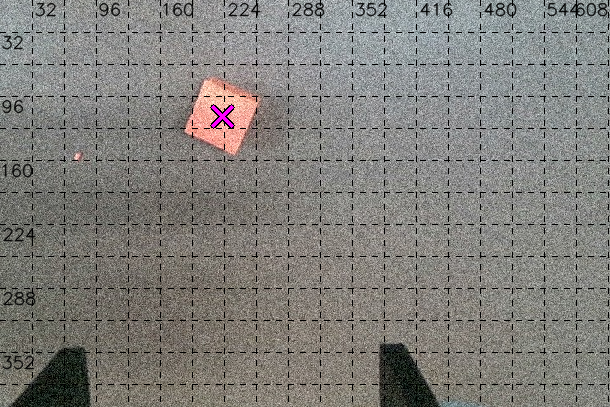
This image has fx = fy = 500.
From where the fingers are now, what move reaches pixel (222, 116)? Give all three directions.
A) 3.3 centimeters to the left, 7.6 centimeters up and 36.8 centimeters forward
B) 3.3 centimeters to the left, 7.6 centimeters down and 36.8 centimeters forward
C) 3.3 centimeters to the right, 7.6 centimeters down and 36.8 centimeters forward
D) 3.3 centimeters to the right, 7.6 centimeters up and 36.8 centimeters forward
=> A
